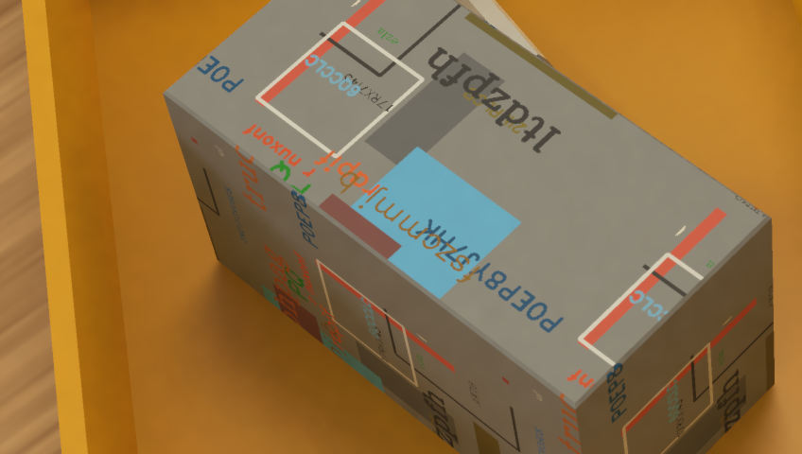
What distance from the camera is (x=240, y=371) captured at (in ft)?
2.21

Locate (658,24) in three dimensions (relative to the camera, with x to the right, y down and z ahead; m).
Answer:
(0.069, -0.055, 0.720)

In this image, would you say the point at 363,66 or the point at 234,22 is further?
the point at 234,22

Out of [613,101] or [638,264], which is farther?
[613,101]

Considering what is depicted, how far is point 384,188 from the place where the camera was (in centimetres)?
61.0

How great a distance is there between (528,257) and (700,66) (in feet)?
0.45

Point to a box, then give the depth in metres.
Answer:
(478, 231), 0.600 metres

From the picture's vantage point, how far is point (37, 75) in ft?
2.11

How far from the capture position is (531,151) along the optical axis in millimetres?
610

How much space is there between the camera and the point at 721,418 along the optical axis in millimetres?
639

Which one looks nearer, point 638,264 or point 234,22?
point 638,264

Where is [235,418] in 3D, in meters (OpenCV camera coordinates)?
(-0.041, 0.048, 0.667)

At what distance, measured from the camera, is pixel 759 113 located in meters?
0.70

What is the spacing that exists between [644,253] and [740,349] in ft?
0.15

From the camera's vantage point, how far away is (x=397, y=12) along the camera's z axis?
2.093 ft

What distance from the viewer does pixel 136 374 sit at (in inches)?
26.68

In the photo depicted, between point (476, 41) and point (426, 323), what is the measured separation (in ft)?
0.23

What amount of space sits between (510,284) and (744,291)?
0.182 feet
